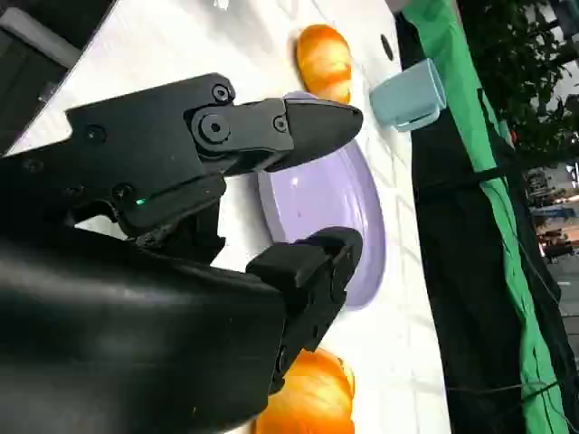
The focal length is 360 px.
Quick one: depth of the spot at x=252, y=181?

27.1 cm

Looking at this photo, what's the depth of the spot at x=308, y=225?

30.1 cm

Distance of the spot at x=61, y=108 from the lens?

16.4 cm

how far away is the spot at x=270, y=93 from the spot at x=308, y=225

12.4 cm

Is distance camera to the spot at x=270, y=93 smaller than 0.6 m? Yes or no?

Yes

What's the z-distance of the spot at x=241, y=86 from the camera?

28.3 cm

